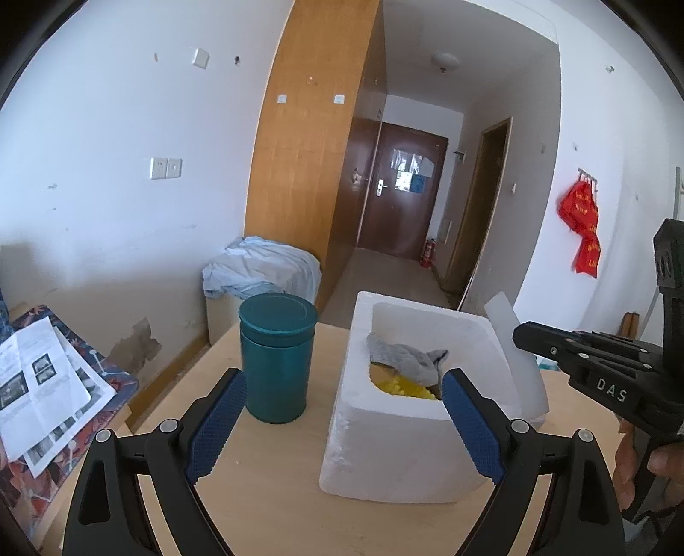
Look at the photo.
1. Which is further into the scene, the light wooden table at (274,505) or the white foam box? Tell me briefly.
The more distant is the light wooden table.
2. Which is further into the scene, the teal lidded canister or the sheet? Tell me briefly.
The more distant is the teal lidded canister.
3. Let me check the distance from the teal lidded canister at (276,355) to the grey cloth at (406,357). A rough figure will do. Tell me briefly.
I'd say 125 mm.
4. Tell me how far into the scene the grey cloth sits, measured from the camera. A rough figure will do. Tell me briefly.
About 206 mm from the camera.
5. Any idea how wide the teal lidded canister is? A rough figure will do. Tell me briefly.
Roughly 75 mm.
